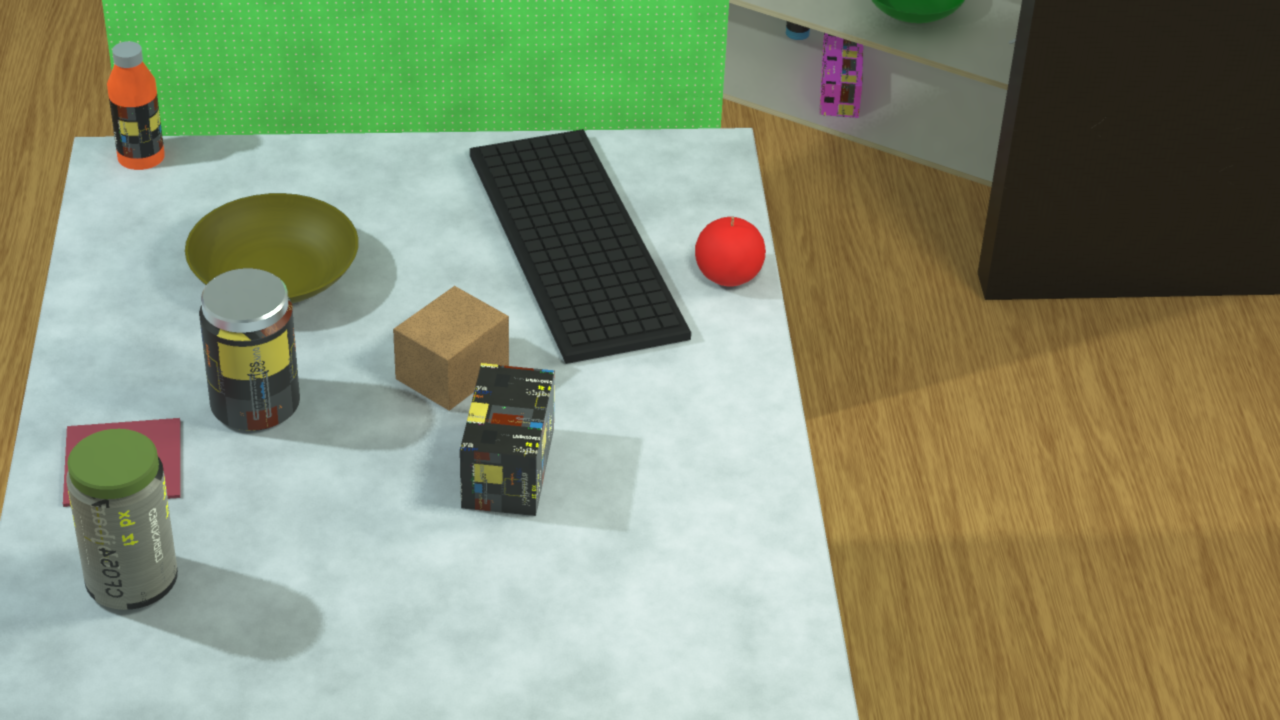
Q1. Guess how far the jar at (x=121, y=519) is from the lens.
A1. 1.94m

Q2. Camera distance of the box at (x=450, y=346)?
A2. 2.20m

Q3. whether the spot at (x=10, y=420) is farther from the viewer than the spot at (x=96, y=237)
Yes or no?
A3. Yes

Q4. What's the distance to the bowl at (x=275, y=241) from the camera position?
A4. 2.41m

